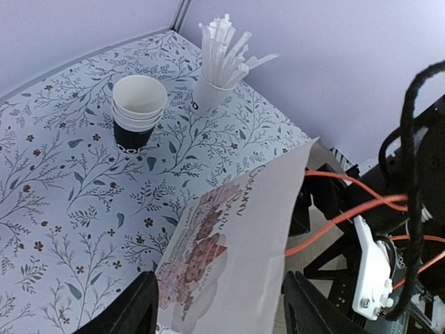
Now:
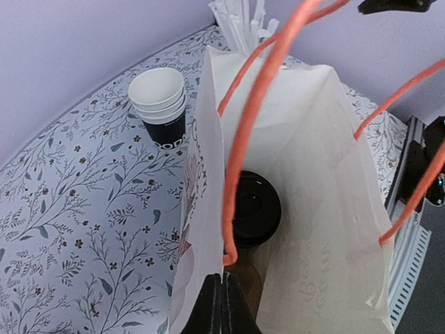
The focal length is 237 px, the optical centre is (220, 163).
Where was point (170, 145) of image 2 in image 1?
[134, 151]
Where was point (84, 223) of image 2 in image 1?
[43, 224]
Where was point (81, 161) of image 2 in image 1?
[34, 153]
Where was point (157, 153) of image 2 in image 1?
[117, 156]
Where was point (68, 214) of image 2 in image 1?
[23, 213]
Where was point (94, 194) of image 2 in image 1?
[53, 192]
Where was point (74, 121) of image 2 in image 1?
[25, 105]
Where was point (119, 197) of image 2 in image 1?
[80, 198]
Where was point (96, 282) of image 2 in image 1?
[63, 287]
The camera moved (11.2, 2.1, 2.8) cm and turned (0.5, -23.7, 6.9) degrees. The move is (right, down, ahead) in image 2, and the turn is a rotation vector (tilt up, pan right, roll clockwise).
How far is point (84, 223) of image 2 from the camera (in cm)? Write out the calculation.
In image 1: (43, 224)
Lens distortion: too large to triangulate
Depth ≈ 36.4 cm
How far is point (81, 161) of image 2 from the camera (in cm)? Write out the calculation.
In image 1: (34, 153)
Lens distortion: too large to triangulate
Depth ≈ 43.4 cm
